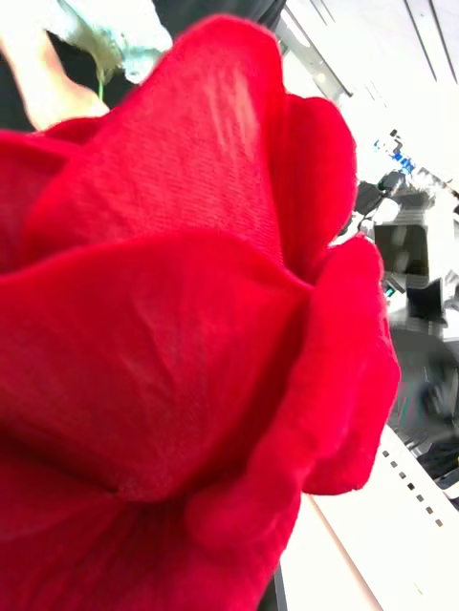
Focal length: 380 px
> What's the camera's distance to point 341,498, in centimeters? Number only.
69.5
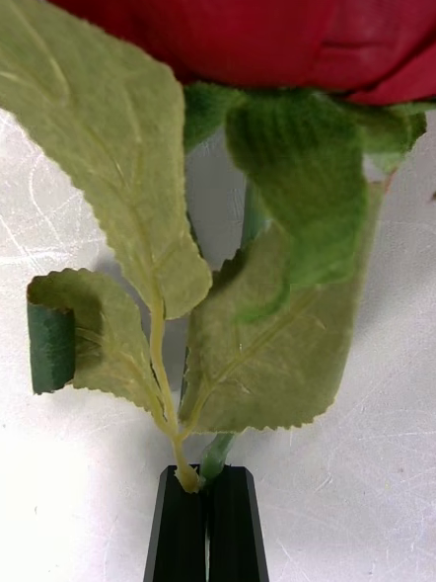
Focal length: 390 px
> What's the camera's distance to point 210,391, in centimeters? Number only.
8.1
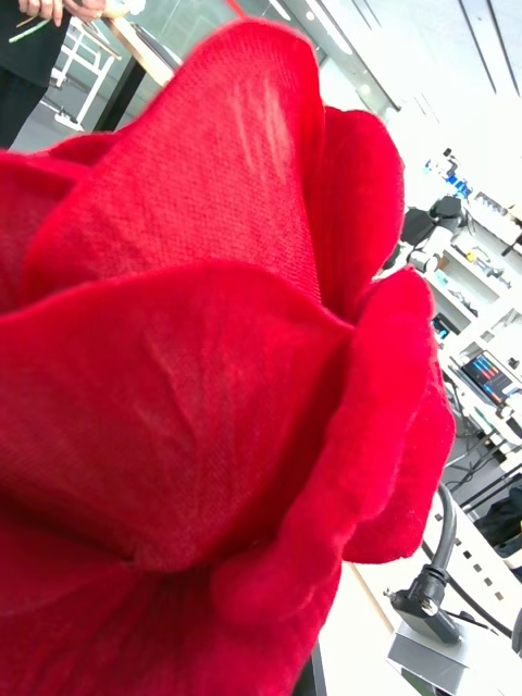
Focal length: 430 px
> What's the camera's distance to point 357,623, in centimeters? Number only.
56.6
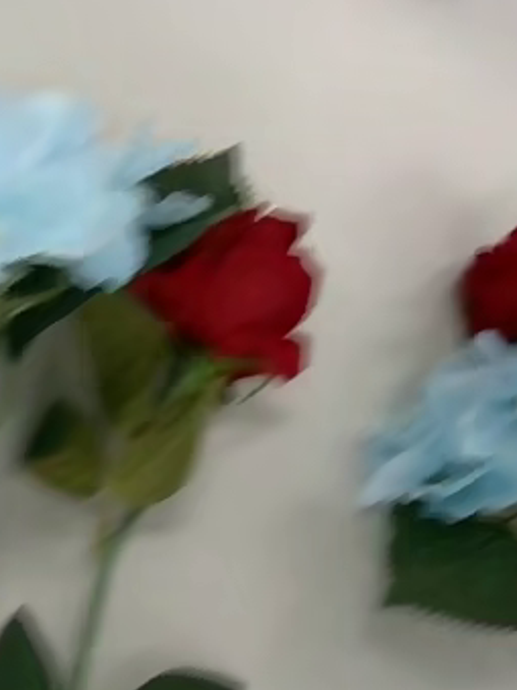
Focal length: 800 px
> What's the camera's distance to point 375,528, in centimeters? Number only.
37.5
